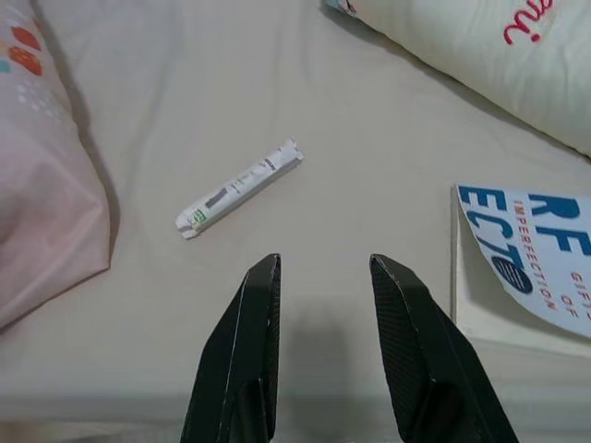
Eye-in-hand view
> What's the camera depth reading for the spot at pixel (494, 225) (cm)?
31.6
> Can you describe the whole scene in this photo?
A pair of dark gripper fingers points over a surface covered with a pale sheet, where a slim white object with small printed markings is lying. A pink patterned fabric item is on the left, and a cream cushion-like item with red lettering is at the top right. At the right edge is a white, book-like item with blue lettering on its curling cover.
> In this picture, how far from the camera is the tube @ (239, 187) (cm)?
37.0
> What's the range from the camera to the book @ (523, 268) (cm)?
28.9
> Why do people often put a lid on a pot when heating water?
The lid traps heat, so the water boils faster.
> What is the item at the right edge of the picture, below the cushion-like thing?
A book or booklet
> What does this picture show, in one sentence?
A robot gripper is held above a pale sheet with a few items on it, including soft fabric things and printed objects.
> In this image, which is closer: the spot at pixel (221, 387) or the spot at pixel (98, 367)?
spot at pixel (221, 387)
